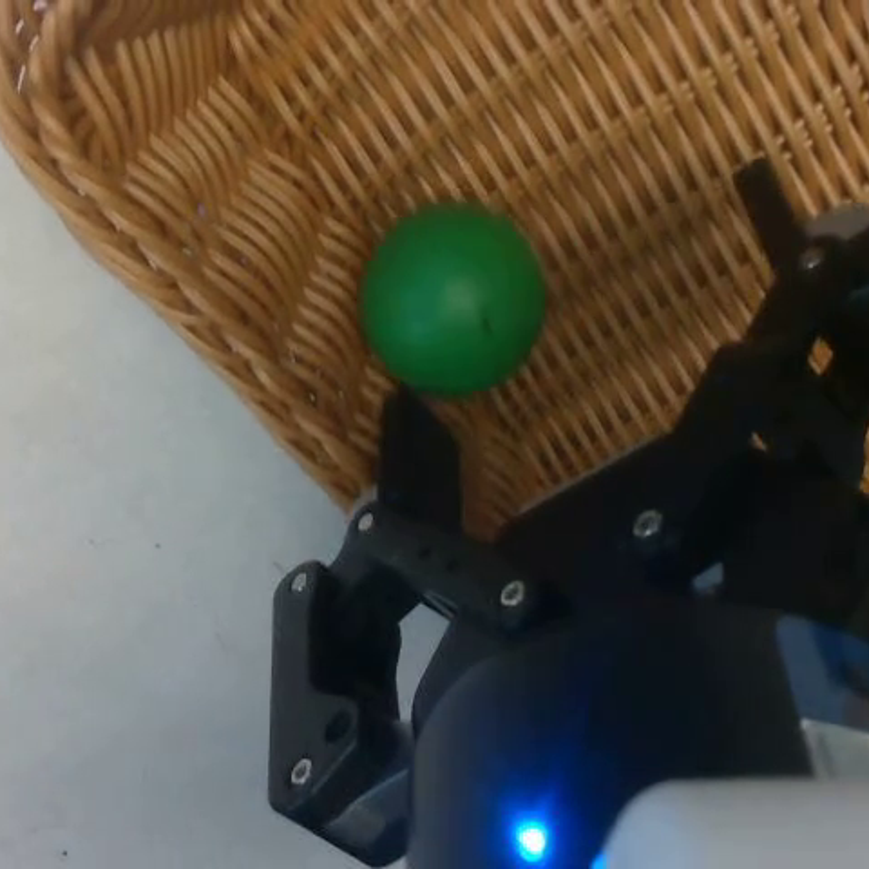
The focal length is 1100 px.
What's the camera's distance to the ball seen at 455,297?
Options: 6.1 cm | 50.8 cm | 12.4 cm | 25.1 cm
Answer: 25.1 cm
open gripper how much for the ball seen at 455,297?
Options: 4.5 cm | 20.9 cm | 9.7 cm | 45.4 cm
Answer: 4.5 cm
